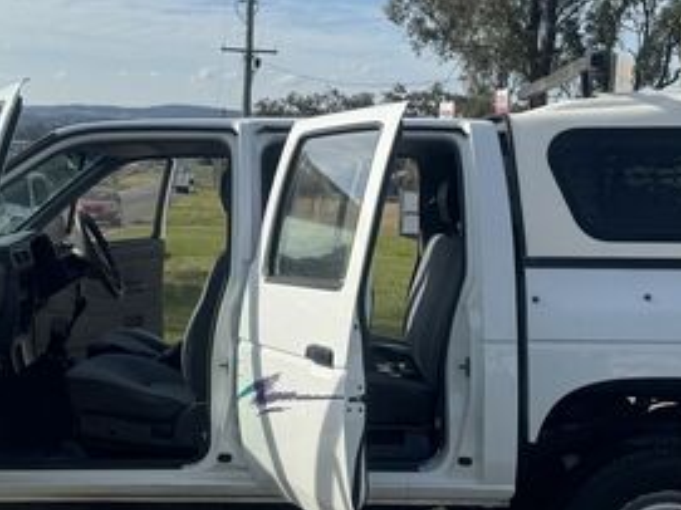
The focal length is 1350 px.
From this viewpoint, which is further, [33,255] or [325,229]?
[33,255]

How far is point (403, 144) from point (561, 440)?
48.4 inches

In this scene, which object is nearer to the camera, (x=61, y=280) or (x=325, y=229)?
(x=325, y=229)

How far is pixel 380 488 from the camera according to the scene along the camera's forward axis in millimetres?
4780

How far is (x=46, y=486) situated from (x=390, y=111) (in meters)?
1.79

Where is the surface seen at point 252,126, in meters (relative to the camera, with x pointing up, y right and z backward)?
(0.49, -0.34, -5.13)

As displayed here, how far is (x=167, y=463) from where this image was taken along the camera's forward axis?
488 centimetres

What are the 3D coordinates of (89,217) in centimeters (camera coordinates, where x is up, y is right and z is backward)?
(17, -114, -606)

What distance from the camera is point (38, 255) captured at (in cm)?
565

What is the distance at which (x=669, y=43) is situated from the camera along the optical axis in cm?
4041

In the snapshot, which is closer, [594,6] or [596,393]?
[596,393]

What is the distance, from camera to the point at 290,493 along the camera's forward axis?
4564 millimetres

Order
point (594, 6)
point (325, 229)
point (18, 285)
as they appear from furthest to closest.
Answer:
point (594, 6) > point (18, 285) > point (325, 229)

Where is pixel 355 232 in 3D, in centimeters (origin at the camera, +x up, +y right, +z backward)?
(7, 5, -432)

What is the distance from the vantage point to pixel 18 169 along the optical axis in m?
5.23

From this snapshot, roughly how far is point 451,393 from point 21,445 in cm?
162

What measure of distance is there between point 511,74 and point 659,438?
28.1 m

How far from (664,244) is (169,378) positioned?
193 cm

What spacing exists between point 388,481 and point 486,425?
40cm

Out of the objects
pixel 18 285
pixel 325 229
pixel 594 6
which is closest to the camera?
pixel 325 229

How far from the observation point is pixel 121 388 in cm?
506

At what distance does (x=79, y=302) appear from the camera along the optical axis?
5.98m

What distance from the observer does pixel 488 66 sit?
32839 millimetres
